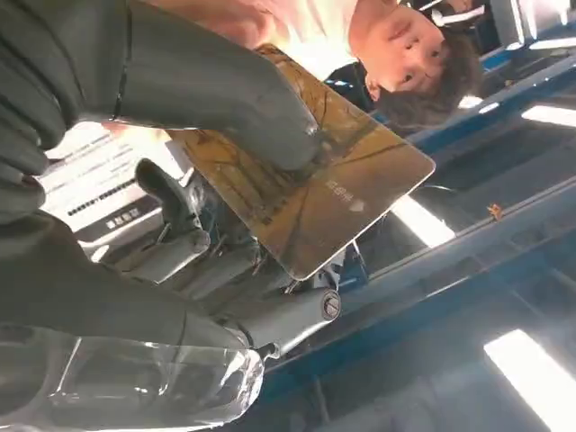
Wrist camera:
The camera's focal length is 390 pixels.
closer one (the spot at (143, 210), the spot at (351, 283)) ... the spot at (351, 283)
further back: the spot at (108, 227) or the spot at (499, 246) ... the spot at (108, 227)
the spot at (499, 246) ↔ the spot at (487, 277) distance ... 0.3 m
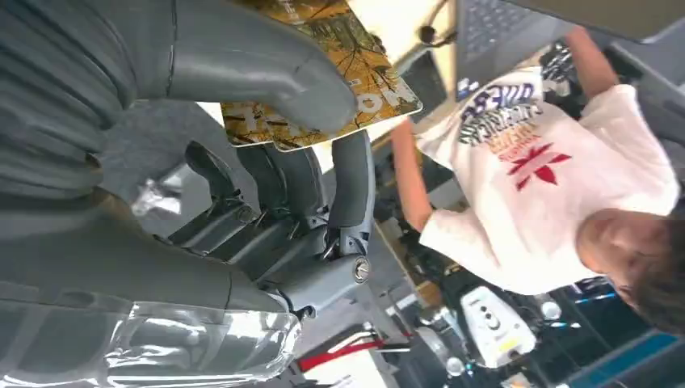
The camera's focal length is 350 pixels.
closer one (the spot at (513, 322), the spot at (439, 26)) ... the spot at (439, 26)
further back: the spot at (401, 302) or the spot at (435, 270) ... the spot at (401, 302)
the spot at (451, 22) ↔ the spot at (435, 270) distance ... 1.7 m
